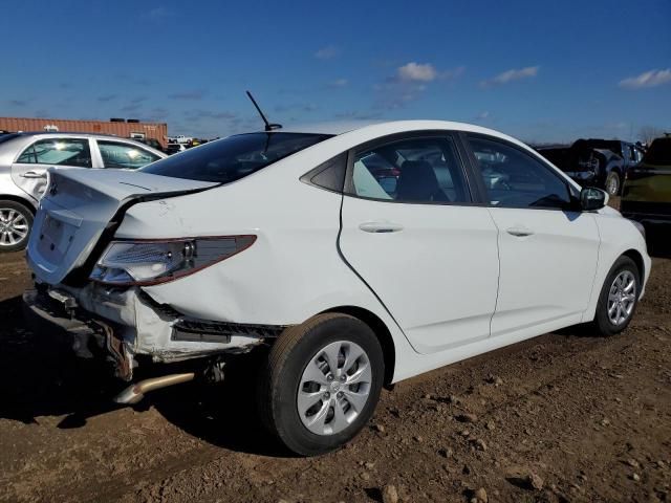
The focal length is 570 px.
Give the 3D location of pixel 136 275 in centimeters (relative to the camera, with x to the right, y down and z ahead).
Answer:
(-83, 10, 237)

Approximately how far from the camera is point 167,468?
275 centimetres

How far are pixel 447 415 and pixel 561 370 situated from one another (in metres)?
1.17

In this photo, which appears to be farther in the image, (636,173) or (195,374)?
(636,173)

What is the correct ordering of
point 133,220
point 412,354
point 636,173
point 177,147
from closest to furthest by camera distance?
point 133,220 → point 412,354 → point 636,173 → point 177,147

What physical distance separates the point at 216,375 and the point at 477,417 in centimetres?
157

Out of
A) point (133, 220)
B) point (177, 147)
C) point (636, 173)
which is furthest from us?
point (177, 147)

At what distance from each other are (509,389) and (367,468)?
1348mm

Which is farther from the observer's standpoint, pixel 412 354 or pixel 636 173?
pixel 636 173

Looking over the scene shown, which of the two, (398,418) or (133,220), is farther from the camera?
(398,418)

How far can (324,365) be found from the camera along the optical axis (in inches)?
108

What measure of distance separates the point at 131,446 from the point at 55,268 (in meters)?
0.99

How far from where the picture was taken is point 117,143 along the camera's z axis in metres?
8.42

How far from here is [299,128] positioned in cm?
354

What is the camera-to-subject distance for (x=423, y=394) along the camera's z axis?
3594 millimetres

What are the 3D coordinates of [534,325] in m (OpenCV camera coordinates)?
(1.35, 0.50, 3.86)

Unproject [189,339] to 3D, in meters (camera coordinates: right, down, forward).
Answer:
(-0.63, 0.38, 2.45)

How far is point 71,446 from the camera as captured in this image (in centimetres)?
294

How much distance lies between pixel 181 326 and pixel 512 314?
2.18 m

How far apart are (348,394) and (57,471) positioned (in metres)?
1.44

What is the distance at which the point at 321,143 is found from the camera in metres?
2.96

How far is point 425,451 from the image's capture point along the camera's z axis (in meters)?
2.92

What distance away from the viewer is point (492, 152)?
3.71 meters
